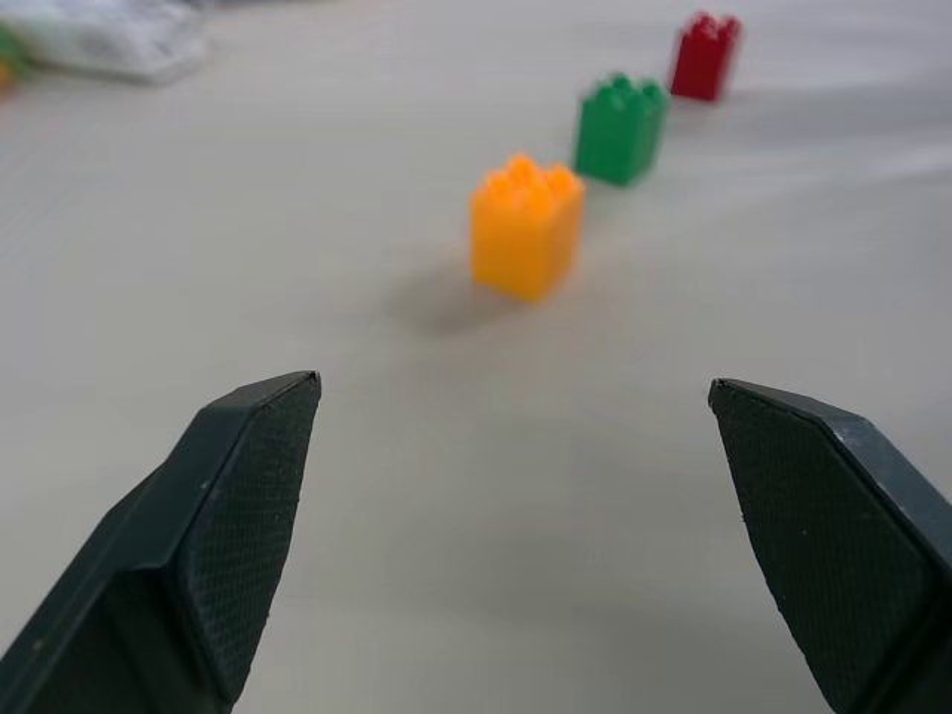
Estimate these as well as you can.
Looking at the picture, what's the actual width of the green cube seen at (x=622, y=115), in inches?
1.6 inches
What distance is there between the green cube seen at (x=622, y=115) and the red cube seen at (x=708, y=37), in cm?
12.4 centimeters
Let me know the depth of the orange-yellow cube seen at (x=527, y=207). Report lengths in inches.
8.0 inches
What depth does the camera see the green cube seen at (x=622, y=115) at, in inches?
10.6 inches
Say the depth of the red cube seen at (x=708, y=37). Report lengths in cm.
33.9 centimeters
